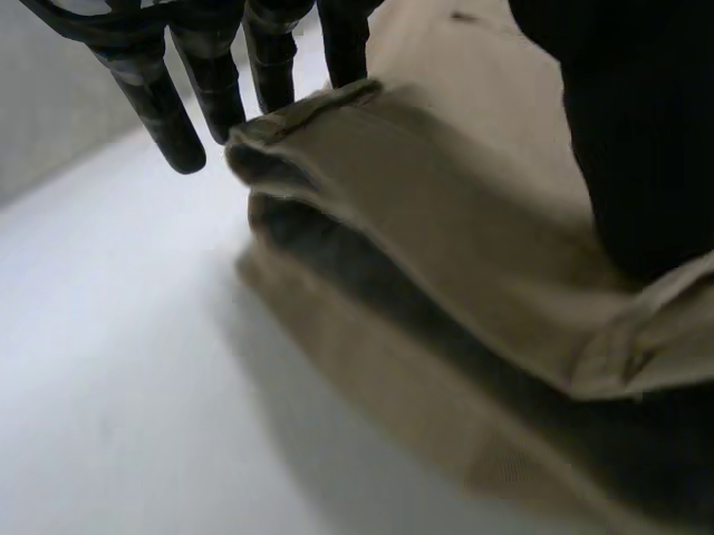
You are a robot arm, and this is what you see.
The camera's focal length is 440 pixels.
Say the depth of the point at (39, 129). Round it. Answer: 53 cm
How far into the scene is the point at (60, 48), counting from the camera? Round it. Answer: 51 cm
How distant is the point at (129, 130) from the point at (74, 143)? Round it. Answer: 7 cm
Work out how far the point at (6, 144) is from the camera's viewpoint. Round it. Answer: 52 cm
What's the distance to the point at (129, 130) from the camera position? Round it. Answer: 58 cm
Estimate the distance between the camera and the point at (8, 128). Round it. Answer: 51 cm
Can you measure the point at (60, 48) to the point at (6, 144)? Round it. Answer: 13 cm
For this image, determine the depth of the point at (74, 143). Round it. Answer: 55 cm
